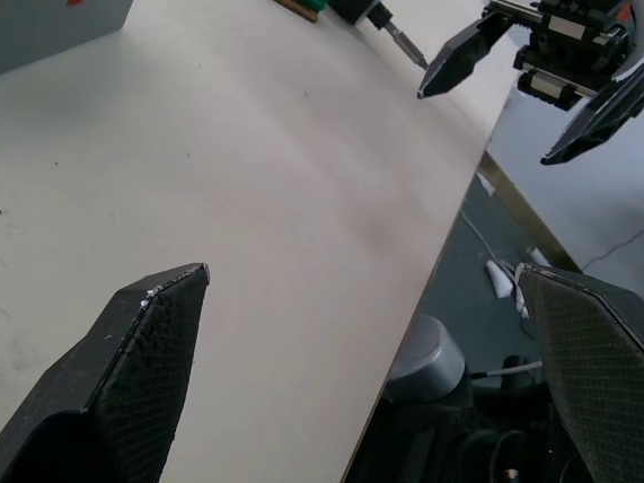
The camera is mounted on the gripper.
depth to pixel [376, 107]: 32 cm.
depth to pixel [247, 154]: 22 cm.
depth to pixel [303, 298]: 20 cm.
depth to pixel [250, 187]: 21 cm.
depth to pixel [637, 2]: 23 cm.
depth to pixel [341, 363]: 20 cm.
